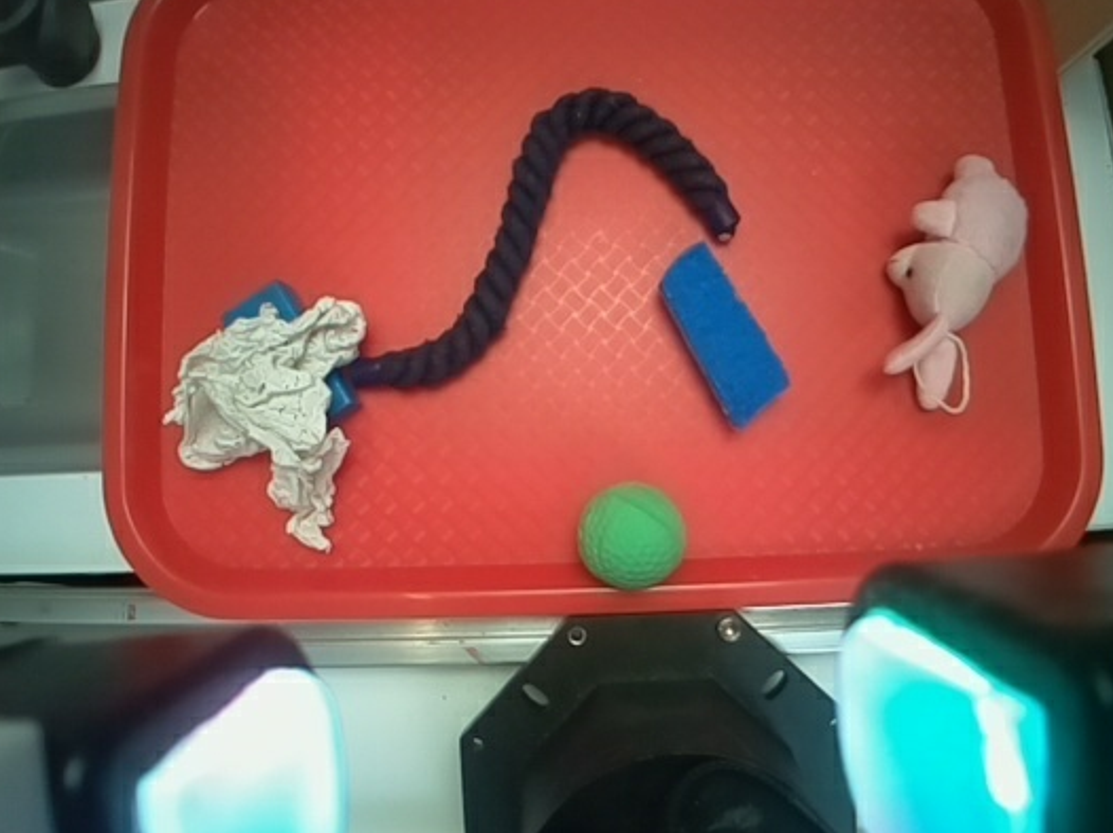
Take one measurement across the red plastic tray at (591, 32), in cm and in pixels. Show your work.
True size ≈ 41.0 cm
Edge pixels: (108, 276), (1080, 242)
Size in the image = √((1080 - 108)² + (276 - 242)²) = 973 px
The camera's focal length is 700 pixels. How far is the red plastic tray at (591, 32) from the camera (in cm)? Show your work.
Depth = focal length × true size / size in the image = 700 × 41.0 / 973 = 29.5 cm
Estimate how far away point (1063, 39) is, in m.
0.289
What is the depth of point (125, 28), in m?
0.302
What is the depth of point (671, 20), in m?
0.302
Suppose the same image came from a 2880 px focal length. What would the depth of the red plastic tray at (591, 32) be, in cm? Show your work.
Depth = focal length × true size / size in the image = 2880 × 41.0 / 973 = 121.4 cm
